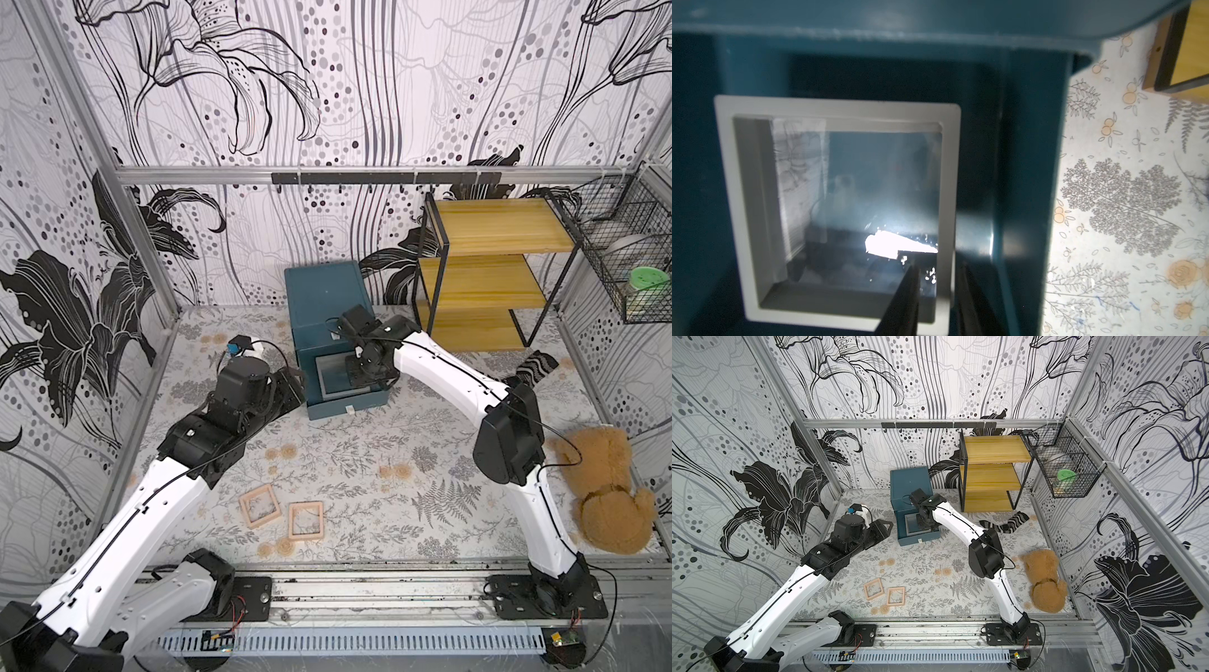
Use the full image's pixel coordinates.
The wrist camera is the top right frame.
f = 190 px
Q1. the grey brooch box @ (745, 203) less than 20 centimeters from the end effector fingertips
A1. Yes

